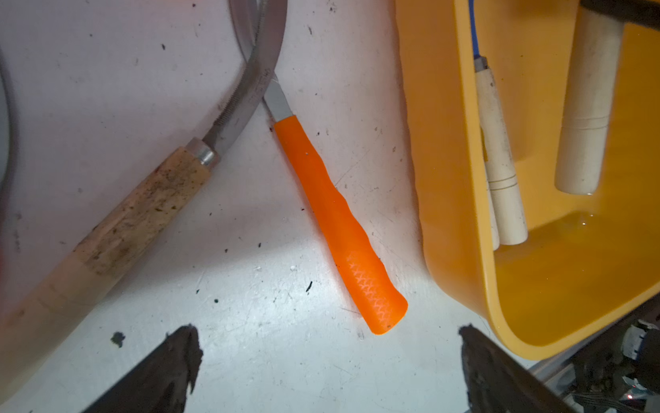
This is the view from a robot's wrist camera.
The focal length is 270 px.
Query: Report the depth value at point (67, 392). Report lengths in inches. Round it.
Result: 5 inches
Query: how far away is point (483, 239) from the camera in this shot
Report lengths in inches. Round it.
Result: 6 inches
Query: closer one? point (291, 374) / point (257, 69)
Result: point (257, 69)
